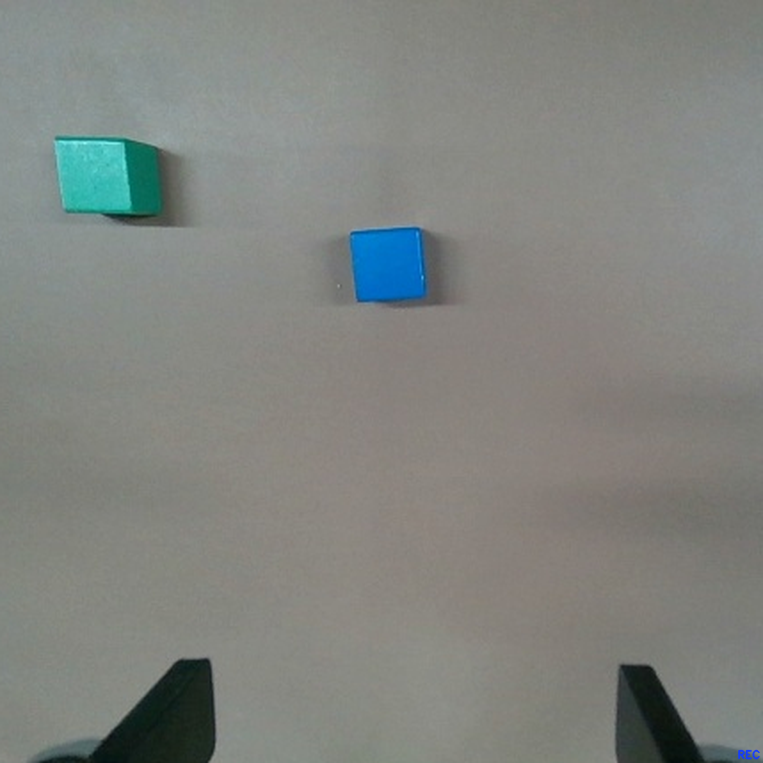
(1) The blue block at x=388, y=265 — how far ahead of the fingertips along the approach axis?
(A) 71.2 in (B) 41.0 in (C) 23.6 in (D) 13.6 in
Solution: D
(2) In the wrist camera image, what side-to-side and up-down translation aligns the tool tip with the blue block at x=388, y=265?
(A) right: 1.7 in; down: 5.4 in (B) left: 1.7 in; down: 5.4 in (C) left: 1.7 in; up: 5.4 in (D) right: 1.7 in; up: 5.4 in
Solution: C
